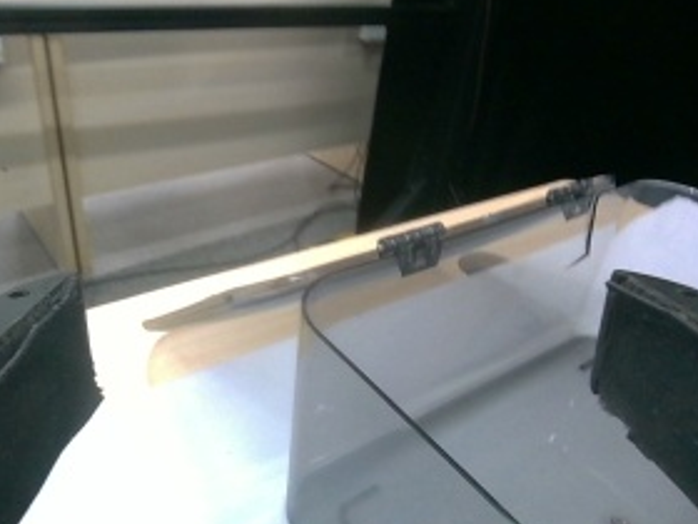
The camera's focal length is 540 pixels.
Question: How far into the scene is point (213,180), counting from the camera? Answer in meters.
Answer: 2.00

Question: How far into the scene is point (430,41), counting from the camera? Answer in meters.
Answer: 1.29

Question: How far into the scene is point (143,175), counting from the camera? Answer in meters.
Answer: 1.39

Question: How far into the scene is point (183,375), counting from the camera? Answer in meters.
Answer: 0.26

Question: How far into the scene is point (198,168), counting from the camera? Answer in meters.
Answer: 1.48

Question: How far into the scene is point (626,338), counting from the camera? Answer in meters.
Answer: 0.09

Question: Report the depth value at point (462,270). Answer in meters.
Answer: 0.23

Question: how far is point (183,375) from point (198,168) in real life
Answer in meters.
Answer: 1.31

